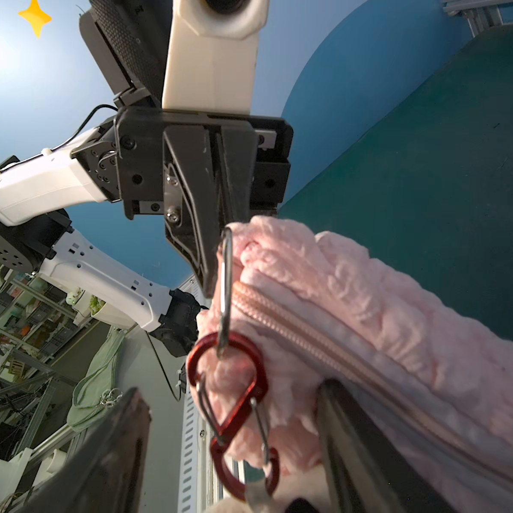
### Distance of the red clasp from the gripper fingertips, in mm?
9 mm

